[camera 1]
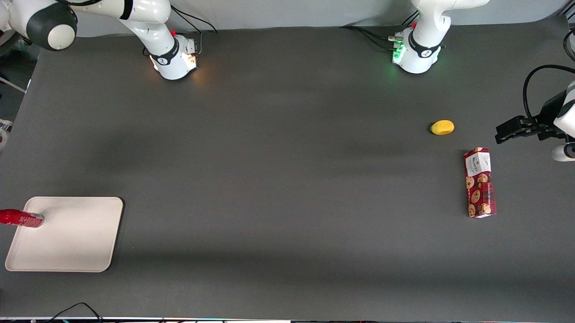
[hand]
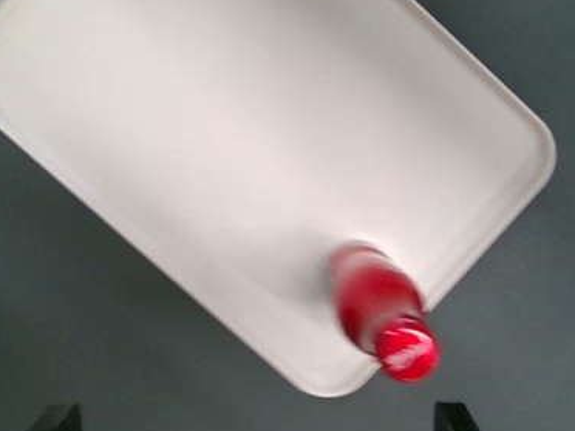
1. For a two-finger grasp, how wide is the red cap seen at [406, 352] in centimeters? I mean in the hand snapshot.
3.2 cm.
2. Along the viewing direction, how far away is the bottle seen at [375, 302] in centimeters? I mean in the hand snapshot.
33.2 cm.
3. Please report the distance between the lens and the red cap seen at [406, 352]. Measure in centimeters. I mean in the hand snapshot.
30.0 cm.
